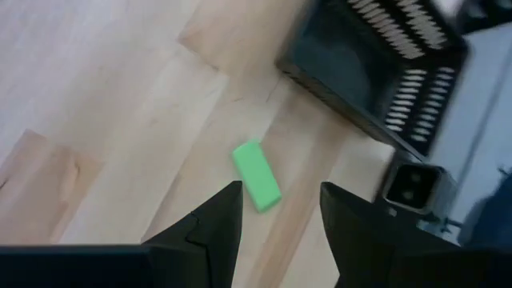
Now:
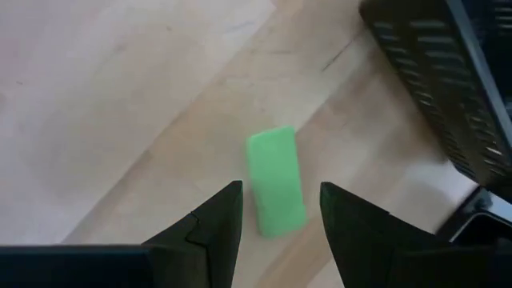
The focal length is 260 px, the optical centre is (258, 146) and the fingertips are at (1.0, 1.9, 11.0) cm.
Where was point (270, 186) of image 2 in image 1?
[254, 179]
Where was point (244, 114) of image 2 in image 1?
[227, 139]
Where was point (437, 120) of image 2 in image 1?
[344, 113]
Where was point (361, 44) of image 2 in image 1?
[284, 81]
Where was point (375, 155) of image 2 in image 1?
[316, 143]
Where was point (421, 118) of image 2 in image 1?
[338, 114]
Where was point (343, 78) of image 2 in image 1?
[280, 103]
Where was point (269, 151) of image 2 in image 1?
[247, 156]
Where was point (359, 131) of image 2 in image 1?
[301, 131]
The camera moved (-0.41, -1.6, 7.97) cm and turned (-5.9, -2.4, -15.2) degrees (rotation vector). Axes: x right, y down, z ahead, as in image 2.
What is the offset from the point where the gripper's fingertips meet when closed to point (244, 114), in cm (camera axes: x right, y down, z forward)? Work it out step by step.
Same point in image 1: (227, 139)
Lens distortion: small
Without the rotation = (227, 139) rotated by (5.9, 2.4, 15.2) degrees = (244, 106)
Shift in y = 106 - 114 = -8 px, too small to triangulate
Depth by eye ≈ 11.6 cm
Right of the camera = (x - centre x) · depth / focal length = (244 - 258) · 11.6 / 260 = -0.6 cm
Down from the camera = (y - centre y) · depth / focal length = (114 - 146) · 11.6 / 260 = -1.4 cm
From the fingertips = (right, down, depth) - fingertips = (-0.6, -1.4, 11.6) - (1.0, 1.9, 11.0) = (-1.6, -3.3, 0.6) cm
Would the fingertips close on that exact spot? no
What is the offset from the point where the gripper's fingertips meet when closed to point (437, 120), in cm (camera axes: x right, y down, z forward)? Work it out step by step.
Same point in image 1: (344, 113)
Lens distortion: small
Without the rotation = (344, 113) rotated by (5.9, 2.4, 15.2) degrees = (367, 111)
Shift in x = 367 - 437 = -70 px
Pixels from centre = 367 - 258 = 109 px
Depth = (focal length · move right - pixels from centre · move ahead) / shift = (260 · (-0.41) - 109 · 7.97) / (-70) = (-106.6 - 868.73) / (-70) = -975.33 / (-70) = 13.9 cm
Right of the camera = (x - centre x) · depth / focal length = (437 - 258) · 13.9 / 260 = 9.6 cm
Down from the camera = (y - centre y) · depth / focal length = (120 - 146) · 13.9 / 260 = -1.4 cm
From the fingertips = (right, down, depth) - fingertips = (9.6, -1.4, 13.9) - (1.0, 1.9, 11.0) = (8.6, -3.3, 2.9) cm
Would the fingertips close on that exact spot? no
